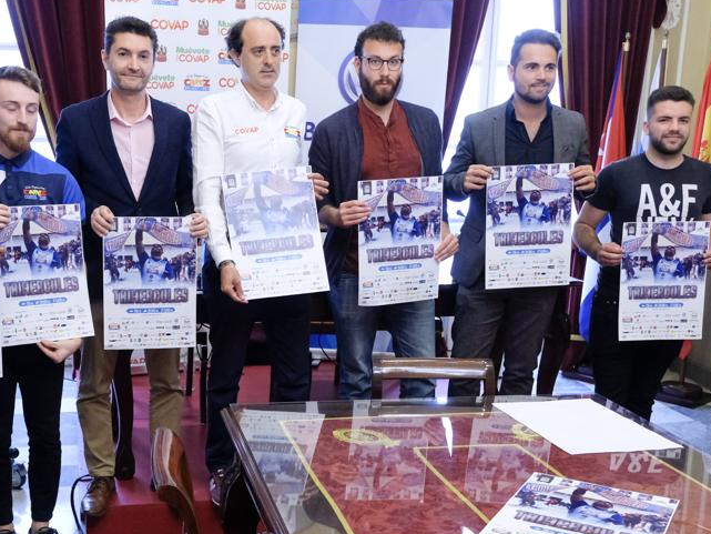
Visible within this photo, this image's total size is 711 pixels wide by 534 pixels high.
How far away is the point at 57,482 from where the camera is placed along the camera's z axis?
2.57 meters

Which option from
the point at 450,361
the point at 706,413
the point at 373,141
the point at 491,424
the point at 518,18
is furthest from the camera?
the point at 518,18

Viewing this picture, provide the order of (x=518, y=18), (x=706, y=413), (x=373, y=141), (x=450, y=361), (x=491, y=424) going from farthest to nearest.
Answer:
(x=518, y=18), (x=706, y=413), (x=373, y=141), (x=450, y=361), (x=491, y=424)

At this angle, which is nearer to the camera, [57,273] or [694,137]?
[57,273]

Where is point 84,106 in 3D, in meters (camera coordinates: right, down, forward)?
(-0.90, -0.54, 2.59)

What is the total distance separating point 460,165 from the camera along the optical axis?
3115mm

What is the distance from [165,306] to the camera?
8.39 ft

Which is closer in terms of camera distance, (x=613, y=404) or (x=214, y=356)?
(x=613, y=404)

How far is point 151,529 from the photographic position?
2829 mm

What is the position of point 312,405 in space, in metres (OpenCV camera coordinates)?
(-0.12, 0.37, 2.12)

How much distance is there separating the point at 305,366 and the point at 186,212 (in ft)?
2.29

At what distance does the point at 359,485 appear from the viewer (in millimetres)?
1614

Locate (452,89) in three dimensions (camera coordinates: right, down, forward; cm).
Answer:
(61, -114, 530)

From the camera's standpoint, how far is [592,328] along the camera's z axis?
3.25 metres

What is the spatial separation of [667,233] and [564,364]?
2731 millimetres

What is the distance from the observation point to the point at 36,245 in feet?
7.39

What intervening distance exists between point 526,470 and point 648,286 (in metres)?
1.39

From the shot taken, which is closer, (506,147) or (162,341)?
(162,341)

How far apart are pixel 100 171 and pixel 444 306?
1903 millimetres

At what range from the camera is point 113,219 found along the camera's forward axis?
96.4 inches

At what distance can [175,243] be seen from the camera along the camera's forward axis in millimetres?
2532

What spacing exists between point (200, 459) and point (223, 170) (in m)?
1.37

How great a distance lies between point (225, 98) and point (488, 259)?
108cm
